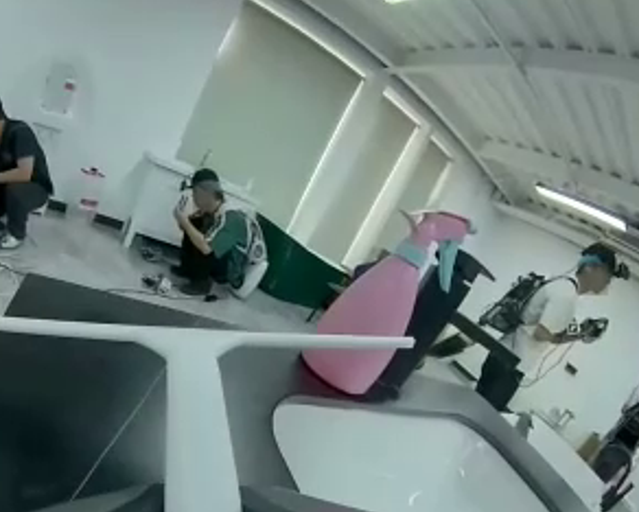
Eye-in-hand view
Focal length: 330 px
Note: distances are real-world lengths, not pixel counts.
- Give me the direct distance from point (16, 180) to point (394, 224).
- The distance is about 4.29 m.
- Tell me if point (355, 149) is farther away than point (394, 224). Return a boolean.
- False
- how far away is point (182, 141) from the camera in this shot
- Maybe 2.92 m.
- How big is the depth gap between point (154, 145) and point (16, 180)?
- The gap is 1.40 m.
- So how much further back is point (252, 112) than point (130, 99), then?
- It's 0.71 m deeper.
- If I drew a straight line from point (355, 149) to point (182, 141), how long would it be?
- My estimate is 1.97 m.
